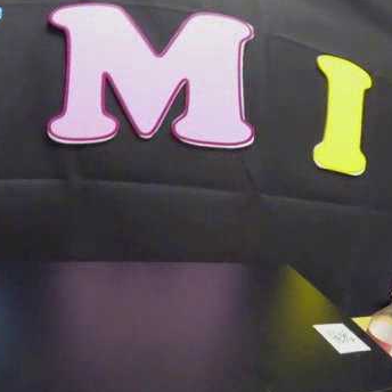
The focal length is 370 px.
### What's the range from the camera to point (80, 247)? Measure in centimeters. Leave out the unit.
60.6

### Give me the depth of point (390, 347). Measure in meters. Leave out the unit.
0.352

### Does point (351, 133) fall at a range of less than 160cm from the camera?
yes

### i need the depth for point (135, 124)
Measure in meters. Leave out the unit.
0.611

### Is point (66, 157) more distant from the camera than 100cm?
no

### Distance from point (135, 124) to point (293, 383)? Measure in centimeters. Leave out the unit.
52.6

